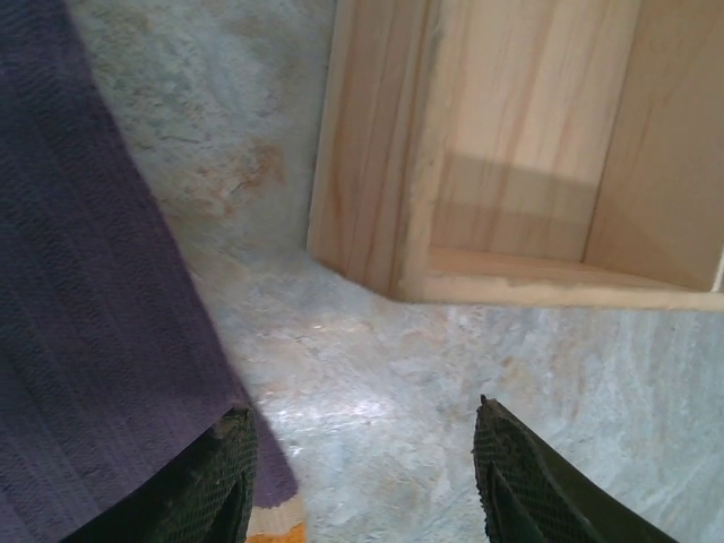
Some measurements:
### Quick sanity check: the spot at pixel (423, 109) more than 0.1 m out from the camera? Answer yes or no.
no

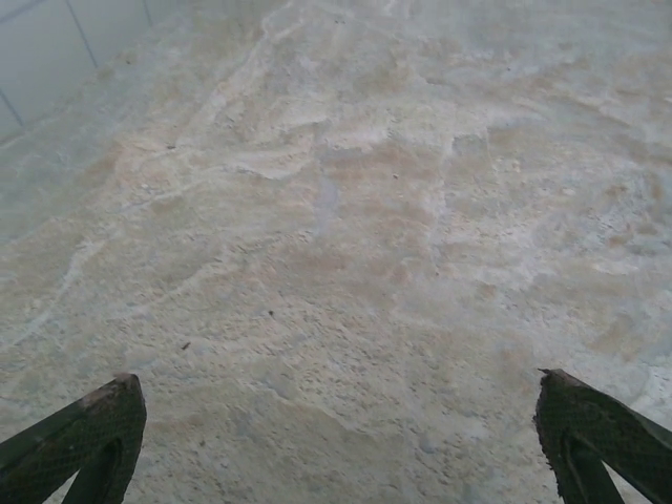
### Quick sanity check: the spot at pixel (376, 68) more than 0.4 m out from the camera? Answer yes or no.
no

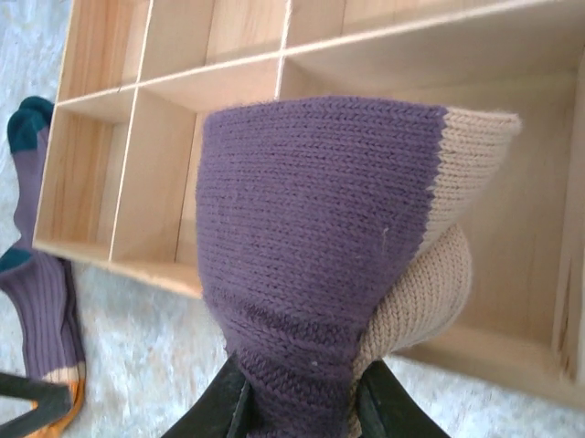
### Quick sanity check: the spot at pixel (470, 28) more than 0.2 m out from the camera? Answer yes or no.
no

